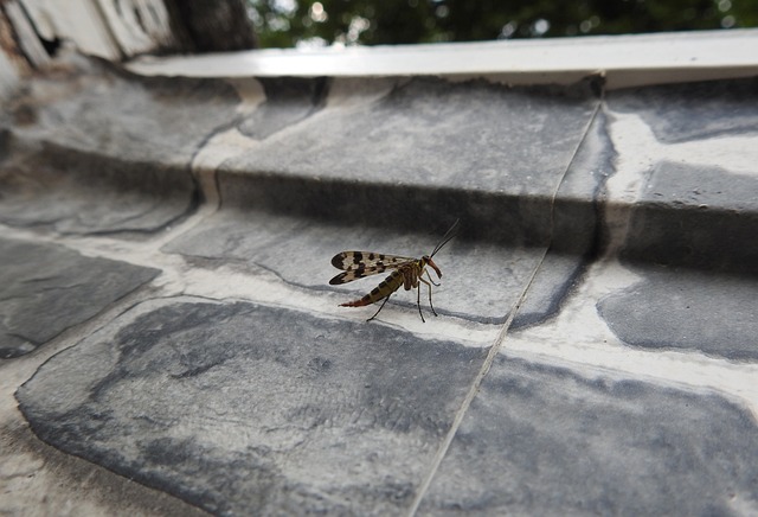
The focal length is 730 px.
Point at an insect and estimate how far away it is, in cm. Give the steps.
Location: (396, 278)
Edges: (329, 281), (438, 268)
Size in pixels = sqrt((438 - 329)^2 + (281 - 268)^2) = 110 px
True size ≈ 1.6 cm
Depth = focal length * true size / size in pixels = 730 * 1.6 / 110 = 10.6 cm
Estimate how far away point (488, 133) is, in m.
0.125
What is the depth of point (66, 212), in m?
0.146
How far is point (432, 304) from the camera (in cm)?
10.4
